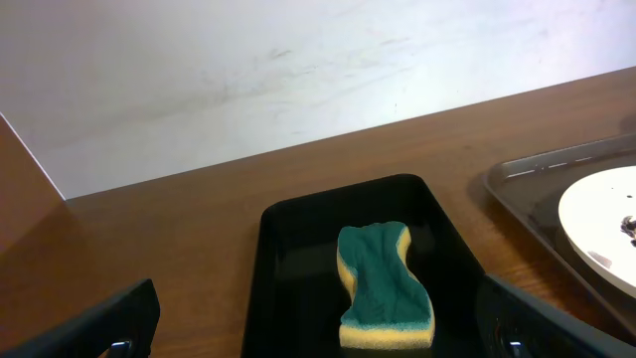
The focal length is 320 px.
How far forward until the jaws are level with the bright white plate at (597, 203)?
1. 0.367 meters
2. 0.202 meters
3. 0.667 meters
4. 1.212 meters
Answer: 2.
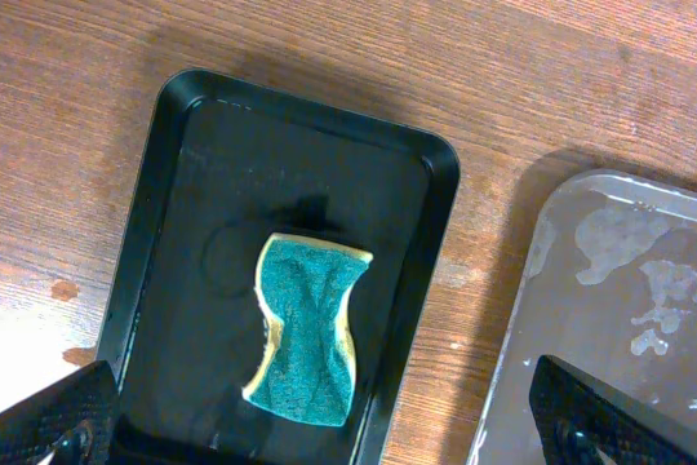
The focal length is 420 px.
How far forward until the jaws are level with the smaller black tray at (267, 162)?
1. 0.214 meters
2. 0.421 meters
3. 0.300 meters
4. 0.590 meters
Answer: 1.
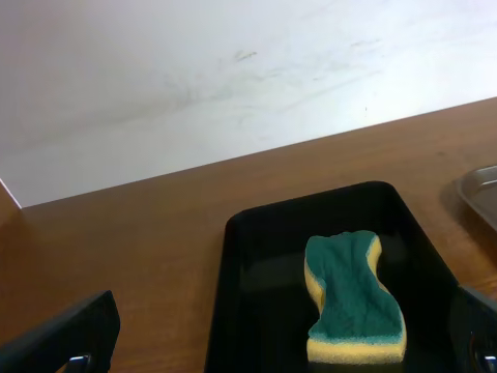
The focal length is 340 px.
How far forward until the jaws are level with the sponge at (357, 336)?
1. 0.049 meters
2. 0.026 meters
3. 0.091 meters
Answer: 3.
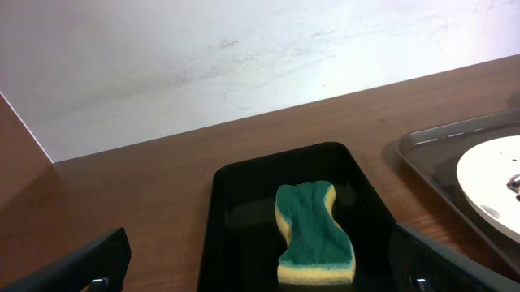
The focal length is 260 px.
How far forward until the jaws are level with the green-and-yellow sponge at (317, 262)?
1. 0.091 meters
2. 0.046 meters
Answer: 1.
